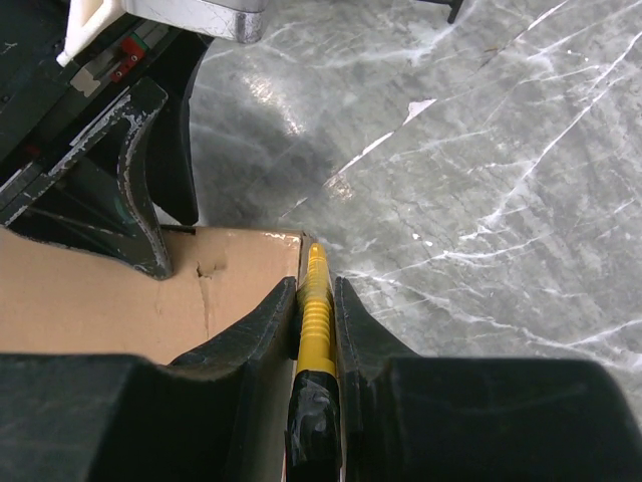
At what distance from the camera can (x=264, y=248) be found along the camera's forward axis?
0.221 m

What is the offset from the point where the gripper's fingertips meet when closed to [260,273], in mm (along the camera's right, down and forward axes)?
(-33, 1, 72)

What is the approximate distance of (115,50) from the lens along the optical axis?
5.44 inches

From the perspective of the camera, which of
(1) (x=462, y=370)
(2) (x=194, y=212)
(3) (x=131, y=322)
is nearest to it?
(1) (x=462, y=370)

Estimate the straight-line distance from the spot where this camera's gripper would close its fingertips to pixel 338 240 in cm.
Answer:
13.5

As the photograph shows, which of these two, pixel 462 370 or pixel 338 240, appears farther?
pixel 338 240

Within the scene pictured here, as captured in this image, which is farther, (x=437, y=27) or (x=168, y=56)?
(x=437, y=27)

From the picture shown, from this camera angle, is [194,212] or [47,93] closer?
[47,93]

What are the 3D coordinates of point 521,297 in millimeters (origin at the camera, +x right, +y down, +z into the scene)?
(135, 41, 274)

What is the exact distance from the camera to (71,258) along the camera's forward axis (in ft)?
0.754

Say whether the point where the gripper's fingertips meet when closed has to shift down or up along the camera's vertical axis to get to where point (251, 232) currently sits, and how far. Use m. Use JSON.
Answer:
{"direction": "up", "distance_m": 0.022}

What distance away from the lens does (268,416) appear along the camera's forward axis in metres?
0.077

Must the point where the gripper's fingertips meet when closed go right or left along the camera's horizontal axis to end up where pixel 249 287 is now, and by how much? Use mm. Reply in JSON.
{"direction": "left", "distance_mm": 39}

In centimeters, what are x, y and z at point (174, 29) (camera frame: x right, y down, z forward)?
(-6.2, -8.3, 15.6)

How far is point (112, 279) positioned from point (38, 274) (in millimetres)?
47

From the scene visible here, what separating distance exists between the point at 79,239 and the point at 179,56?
0.101 m

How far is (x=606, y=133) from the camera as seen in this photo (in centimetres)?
27.2

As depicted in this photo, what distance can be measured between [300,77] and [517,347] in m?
0.246

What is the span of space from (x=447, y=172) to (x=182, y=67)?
0.183 metres

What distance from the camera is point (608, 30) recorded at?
0.273 meters

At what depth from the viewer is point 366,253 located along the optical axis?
28.1 centimetres

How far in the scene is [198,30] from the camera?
0.378 feet

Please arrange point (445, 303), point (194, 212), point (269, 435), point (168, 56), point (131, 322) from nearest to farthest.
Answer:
point (269, 435)
point (168, 56)
point (131, 322)
point (194, 212)
point (445, 303)

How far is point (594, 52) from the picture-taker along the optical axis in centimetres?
27.3

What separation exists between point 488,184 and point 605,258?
0.314ft

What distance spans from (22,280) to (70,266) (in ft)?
0.104

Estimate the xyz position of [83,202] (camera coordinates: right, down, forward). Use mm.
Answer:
(-112, -17, 179)
